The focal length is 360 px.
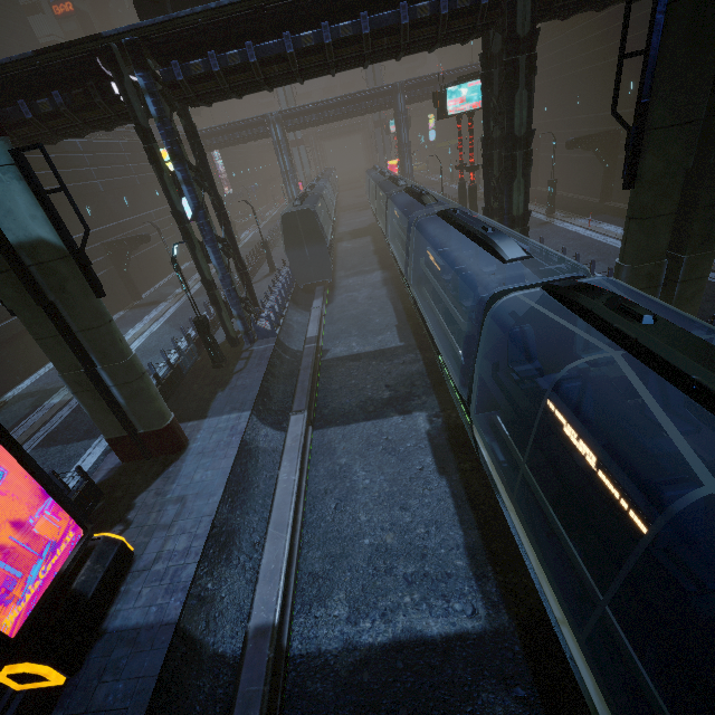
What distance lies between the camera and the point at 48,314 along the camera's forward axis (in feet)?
29.8

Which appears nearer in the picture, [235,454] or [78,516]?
[78,516]

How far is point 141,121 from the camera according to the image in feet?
43.5

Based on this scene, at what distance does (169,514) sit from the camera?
32.0 ft

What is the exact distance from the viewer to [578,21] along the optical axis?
28406 millimetres

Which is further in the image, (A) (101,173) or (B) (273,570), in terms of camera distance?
(A) (101,173)

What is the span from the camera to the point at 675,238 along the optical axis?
29.4ft

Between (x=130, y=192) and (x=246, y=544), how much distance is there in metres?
35.6

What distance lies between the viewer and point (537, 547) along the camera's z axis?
4.84m

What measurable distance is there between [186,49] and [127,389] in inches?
458

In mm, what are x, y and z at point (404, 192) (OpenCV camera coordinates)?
(2735, -9492, 20594)

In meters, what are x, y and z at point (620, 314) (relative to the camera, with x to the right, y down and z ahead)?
(3.23, -0.53, 4.39)

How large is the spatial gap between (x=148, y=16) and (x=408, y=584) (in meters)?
24.2

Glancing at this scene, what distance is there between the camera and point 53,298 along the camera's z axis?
8.99 metres

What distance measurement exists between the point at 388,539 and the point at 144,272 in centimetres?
3348

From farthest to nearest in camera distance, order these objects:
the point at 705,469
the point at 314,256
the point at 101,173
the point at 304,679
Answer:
the point at 101,173
the point at 314,256
the point at 304,679
the point at 705,469

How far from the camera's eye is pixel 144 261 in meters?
33.0

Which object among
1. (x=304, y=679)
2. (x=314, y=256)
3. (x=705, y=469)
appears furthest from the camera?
(x=314, y=256)

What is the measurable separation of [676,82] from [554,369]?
6.00 m

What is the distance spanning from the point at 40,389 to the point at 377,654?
2076cm

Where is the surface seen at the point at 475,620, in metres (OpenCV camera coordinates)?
(2.40, 5.35, 7.27)

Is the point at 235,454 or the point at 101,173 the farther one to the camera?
the point at 101,173

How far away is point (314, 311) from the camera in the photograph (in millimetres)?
21312
